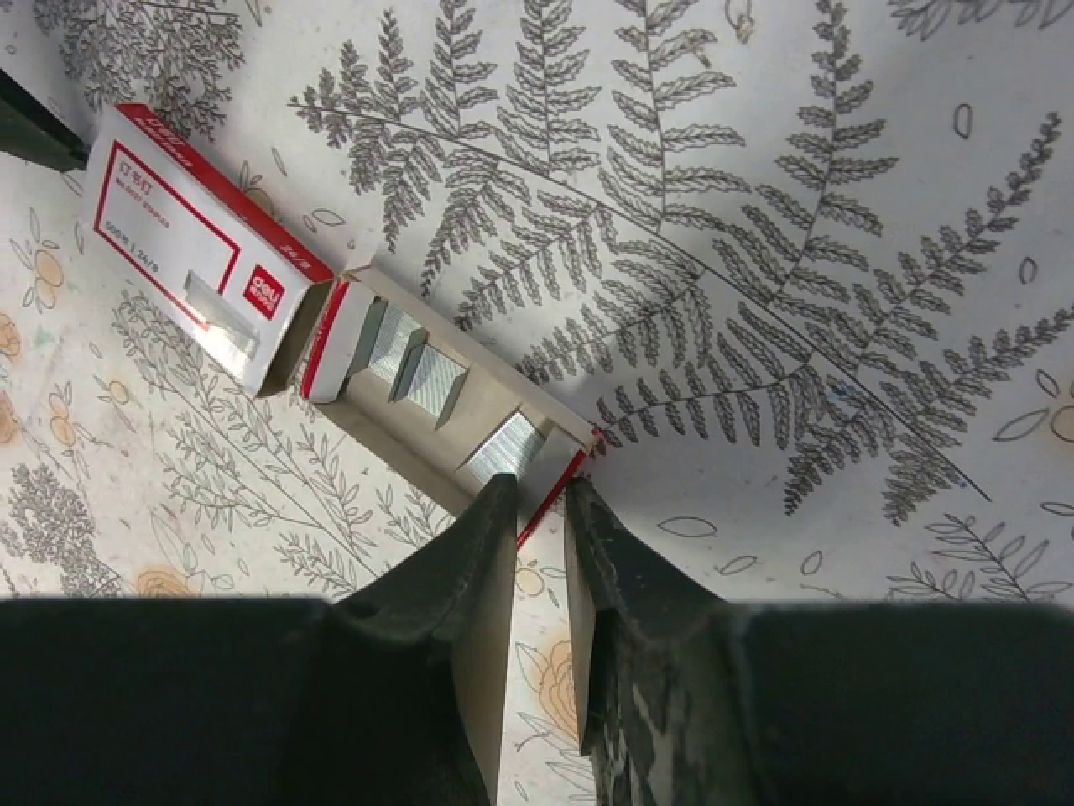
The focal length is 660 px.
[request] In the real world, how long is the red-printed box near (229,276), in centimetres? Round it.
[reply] Approximately 7 centimetres.
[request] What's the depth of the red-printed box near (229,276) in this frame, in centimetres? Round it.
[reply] Approximately 16 centimetres.
